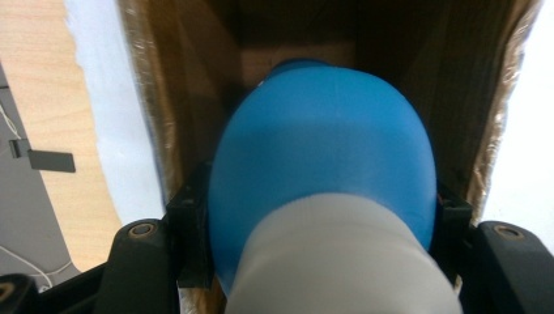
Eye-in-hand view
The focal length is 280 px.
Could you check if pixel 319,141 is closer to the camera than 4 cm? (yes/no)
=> No
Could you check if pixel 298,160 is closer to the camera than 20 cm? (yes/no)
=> Yes
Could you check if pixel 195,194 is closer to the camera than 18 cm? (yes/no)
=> Yes
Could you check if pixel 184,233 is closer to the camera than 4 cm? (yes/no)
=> No
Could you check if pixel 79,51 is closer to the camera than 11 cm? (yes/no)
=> No
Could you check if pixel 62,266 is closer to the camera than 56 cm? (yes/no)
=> No
